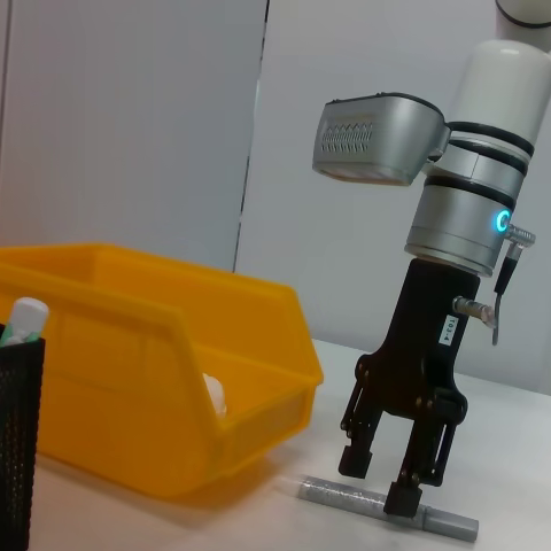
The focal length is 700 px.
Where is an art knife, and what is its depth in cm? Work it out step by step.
Location: (450, 525)
Opposite edges: (278, 481), (478, 532)
Size in pixels = √((478 − 278)² + (532 − 481)²) = 206 px
Physical size ≈ 13.2 cm
Distance = focal length × physical size / size in pixels = 700 × 13.2 / 206 = 44.9 cm
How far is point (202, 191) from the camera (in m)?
0.801
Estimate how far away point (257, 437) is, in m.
0.432
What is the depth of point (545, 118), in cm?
79.4
